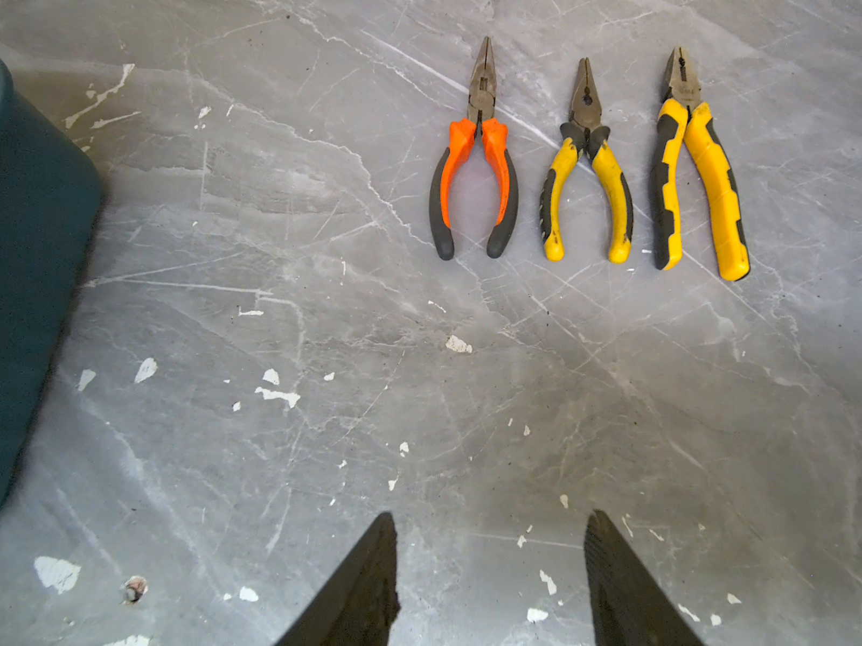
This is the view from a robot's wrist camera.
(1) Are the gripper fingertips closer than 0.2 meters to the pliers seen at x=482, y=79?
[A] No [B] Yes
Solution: [A]
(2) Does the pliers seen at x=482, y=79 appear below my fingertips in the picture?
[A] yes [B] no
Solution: [B]
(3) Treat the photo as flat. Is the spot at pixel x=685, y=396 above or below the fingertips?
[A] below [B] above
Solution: [B]
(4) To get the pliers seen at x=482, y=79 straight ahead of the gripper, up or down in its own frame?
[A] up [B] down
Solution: [A]
